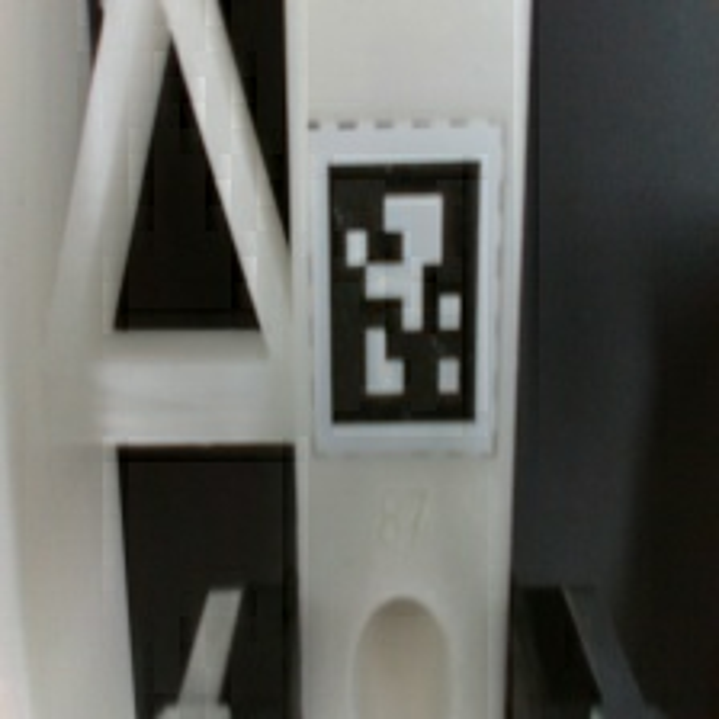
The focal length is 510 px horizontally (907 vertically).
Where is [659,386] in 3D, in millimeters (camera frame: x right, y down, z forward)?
(74, 5, 127)

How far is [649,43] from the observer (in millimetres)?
117

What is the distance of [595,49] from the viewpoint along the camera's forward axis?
11.7 cm

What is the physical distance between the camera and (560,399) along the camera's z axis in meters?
0.128

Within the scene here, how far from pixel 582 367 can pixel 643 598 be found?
0.040 m

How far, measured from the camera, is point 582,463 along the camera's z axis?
130mm

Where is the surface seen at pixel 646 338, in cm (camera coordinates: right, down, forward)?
(7.0, -0.2, 12.6)

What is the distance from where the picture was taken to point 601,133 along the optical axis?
0.393 ft

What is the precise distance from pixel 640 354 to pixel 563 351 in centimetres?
1.9

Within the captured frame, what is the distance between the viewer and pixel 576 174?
0.121m

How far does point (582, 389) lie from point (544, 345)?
0.012 m

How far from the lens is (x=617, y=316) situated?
12.5cm

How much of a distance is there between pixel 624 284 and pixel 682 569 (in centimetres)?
4.7

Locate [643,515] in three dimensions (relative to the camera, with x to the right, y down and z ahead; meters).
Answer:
(0.072, 0.024, 0.132)

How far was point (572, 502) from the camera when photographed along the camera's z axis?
0.430 feet

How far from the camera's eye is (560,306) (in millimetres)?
125
